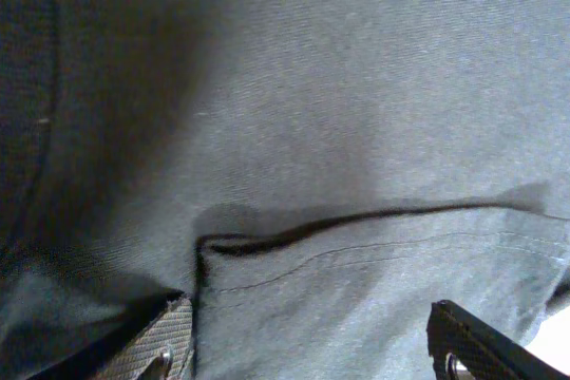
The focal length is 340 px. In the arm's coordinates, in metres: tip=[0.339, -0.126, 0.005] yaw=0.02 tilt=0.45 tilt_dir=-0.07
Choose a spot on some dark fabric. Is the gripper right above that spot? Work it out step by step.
Dark fabric: pixel (286, 132)
Going straight down, the gripper lands at: (293, 284)
Error right in the picture ≈ 0.000 m
Error up in the picture ≈ 0.048 m
Picture right, in the arm's axes = (cos(yaw), sin(yaw)) = (cos(0.02), sin(0.02)) = (1.000, 0.020)
Picture up, in the arm's axes = (-sin(yaw), cos(yaw)) = (-0.020, 1.000)
Move = error right × picture right + error up × picture up = 0.000 × (1.000, 0.020) + 0.048 × (-0.020, 1.000) = (-0.001, 0.048) m
Target = tip + move = (0.339, -0.126) + (-0.001, 0.048) = (0.338, -0.078) m
Distance to move = √((-0.001)² + 0.048²) = 0.048 m
Lined up (within 0.02 m)? 0.048 ≥ 0.02, so no
